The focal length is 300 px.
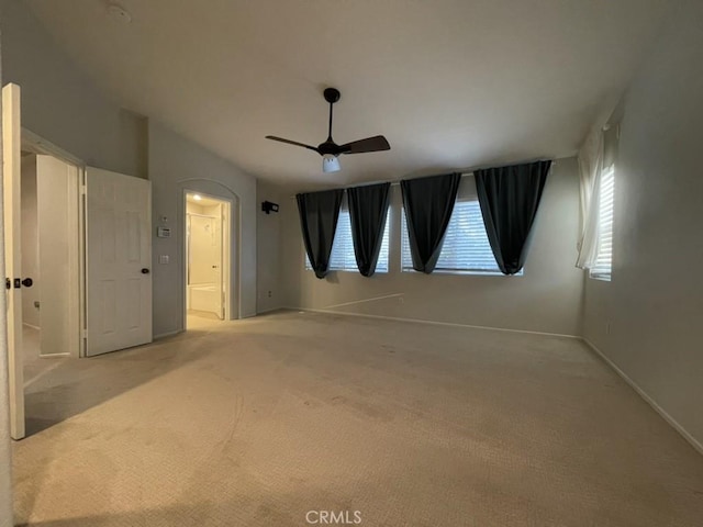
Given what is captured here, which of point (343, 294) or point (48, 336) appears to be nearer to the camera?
point (48, 336)

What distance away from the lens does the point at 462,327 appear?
4.55 meters

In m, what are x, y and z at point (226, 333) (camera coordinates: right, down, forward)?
(-1.75, 0.98, 4.15)

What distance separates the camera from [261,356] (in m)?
3.18

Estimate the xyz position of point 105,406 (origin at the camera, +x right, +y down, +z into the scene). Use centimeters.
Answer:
(-173, 101, 209)

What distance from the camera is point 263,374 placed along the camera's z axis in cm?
268

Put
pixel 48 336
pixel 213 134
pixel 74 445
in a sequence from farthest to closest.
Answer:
pixel 213 134, pixel 48 336, pixel 74 445

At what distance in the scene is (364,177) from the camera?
16.6 feet

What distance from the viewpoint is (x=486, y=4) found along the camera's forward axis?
6.68 ft

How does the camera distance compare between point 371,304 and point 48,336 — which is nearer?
point 48,336

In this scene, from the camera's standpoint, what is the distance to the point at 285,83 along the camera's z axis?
118 inches

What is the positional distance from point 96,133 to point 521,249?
5.36m

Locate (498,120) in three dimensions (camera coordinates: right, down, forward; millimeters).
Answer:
(1613, -1577, 3254)

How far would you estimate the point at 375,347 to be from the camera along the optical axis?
3539 millimetres

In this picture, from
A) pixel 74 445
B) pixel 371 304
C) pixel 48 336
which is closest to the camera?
pixel 74 445

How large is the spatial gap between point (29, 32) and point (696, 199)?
497cm

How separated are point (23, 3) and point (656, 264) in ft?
17.3

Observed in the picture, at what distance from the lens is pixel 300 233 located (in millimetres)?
6059

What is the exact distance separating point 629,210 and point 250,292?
5.21 meters

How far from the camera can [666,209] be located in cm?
206

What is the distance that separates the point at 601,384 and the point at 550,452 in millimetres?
1365

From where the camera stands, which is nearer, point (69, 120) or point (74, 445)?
point (74, 445)

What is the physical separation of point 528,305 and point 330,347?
2895 millimetres
